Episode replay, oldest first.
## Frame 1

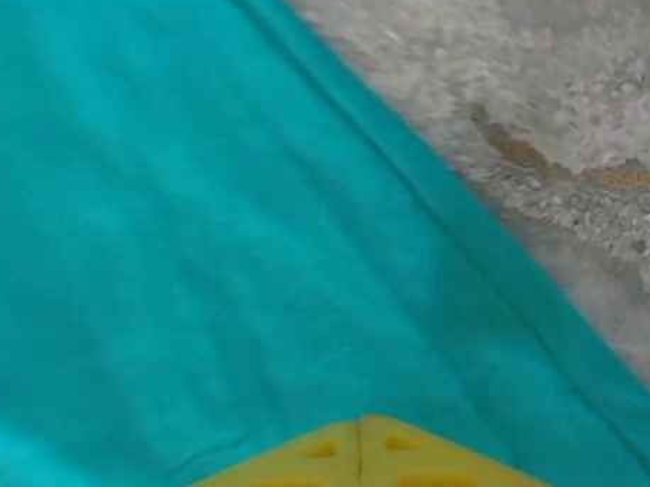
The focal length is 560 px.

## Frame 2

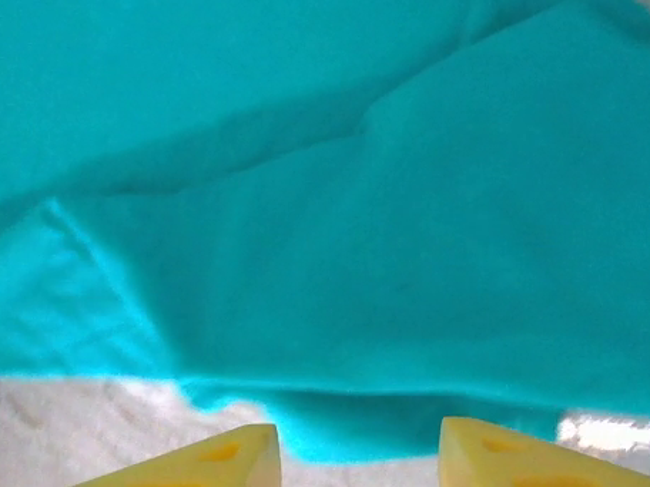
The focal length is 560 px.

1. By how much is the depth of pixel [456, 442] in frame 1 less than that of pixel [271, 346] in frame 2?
114 millimetres.
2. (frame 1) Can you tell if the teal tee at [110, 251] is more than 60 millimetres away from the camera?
Yes.
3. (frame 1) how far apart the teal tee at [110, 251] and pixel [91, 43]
38 millimetres.
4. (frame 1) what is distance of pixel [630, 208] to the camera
89 millimetres.
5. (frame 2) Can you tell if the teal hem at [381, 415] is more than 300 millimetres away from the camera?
No.
